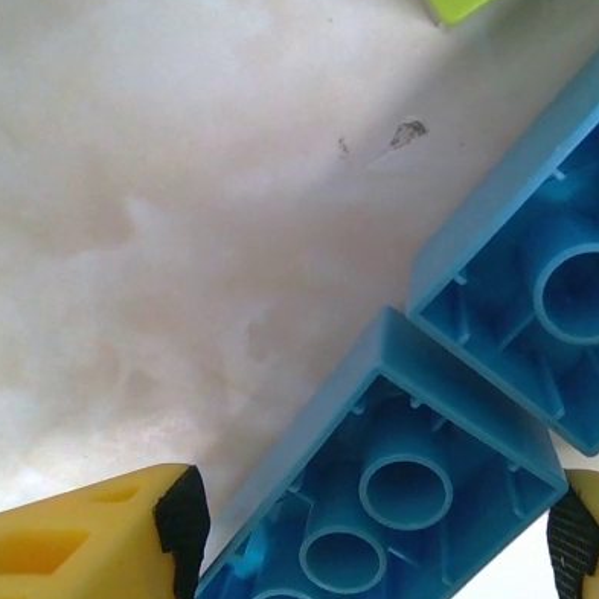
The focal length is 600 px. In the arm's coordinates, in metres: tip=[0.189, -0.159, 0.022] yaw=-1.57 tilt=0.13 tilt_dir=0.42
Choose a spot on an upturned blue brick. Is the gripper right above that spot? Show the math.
Upturned blue brick: pixel (397, 517)
Where the gripper would land: (376, 496)
Gap right in the picture ≈ 0.003 m
Gap up in the picture ≈ 0.003 m
Picture right, in the arm's axes = (cos(yaw), sin(yaw)) = (cos(-1.57), sin(-1.57)) = (0.001, -1.000)
Picture up, in the arm's axes = (-sin(yaw), cos(yaw)) = (1.000, 0.001)
Move = gap right · picture right + gap up · picture up = 0.003 · (0.001, -1.000) + 0.003 · (1.000, 0.001) = (0.003, -0.003) m
Target = tip + move = (0.189, -0.159) + (0.003, -0.003) = (0.192, -0.162) m
Distance to move = √(0.003² + (-0.003)²) = 0.004 m
Lined up (within 0.02 m)? 0.004 < 0.02, so yes
